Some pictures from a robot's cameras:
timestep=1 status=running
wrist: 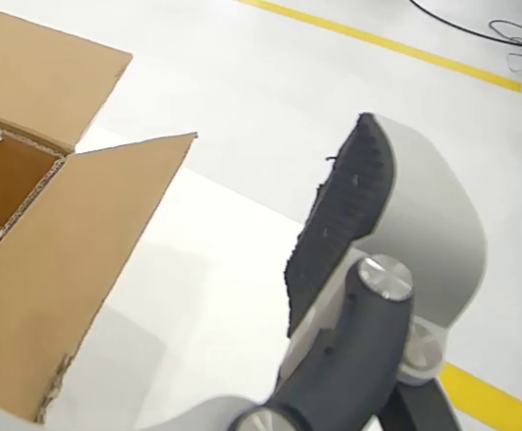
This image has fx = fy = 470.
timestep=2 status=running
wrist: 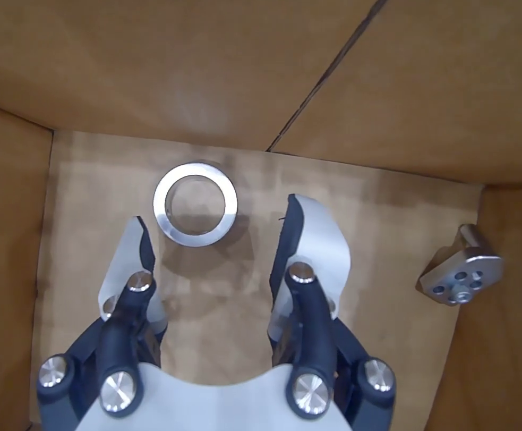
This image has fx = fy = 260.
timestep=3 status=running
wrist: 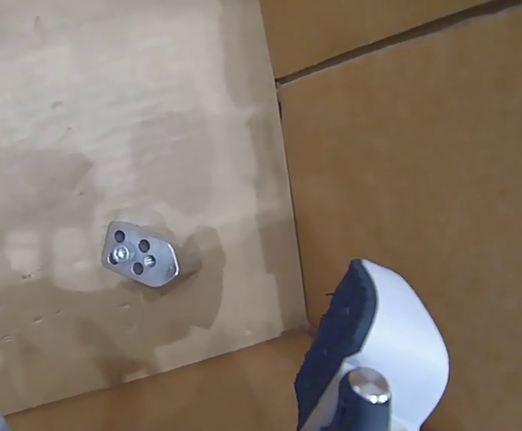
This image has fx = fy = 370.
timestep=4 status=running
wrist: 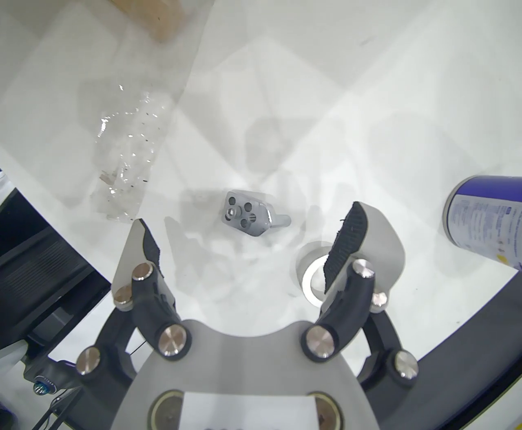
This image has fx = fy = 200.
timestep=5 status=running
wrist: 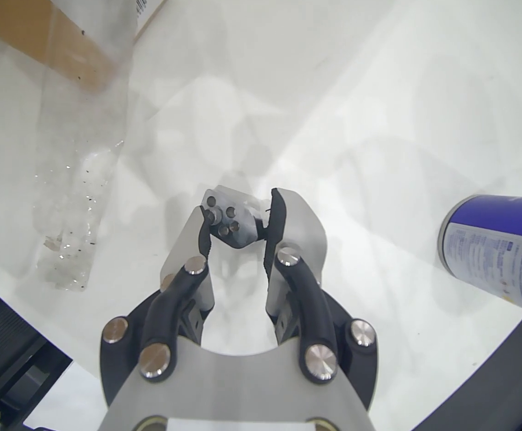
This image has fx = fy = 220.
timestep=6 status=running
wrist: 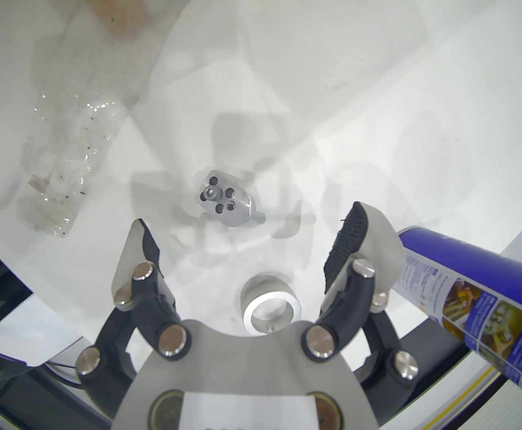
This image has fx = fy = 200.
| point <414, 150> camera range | 0.5 ft. |
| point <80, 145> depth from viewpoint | 0.4 ft. |
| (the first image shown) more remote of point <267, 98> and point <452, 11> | Point <452, 11>. |
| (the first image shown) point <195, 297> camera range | 1.6 ft. |
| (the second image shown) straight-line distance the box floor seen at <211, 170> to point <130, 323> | 0.3 ft. |
